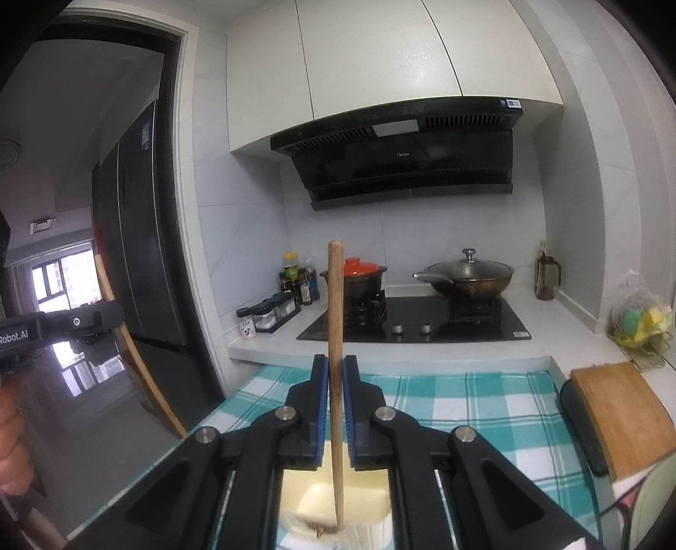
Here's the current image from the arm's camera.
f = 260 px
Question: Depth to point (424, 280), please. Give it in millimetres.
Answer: around 607 mm

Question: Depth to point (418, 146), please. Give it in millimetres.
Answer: around 809 mm

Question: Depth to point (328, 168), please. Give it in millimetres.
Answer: around 959 mm

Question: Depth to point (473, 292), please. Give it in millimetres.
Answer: around 705 mm

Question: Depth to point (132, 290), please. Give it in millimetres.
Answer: around 995 mm

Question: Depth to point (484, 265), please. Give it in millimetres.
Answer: around 745 mm

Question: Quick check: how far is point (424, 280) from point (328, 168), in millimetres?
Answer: around 633 mm

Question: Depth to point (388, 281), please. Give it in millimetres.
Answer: around 1199 mm

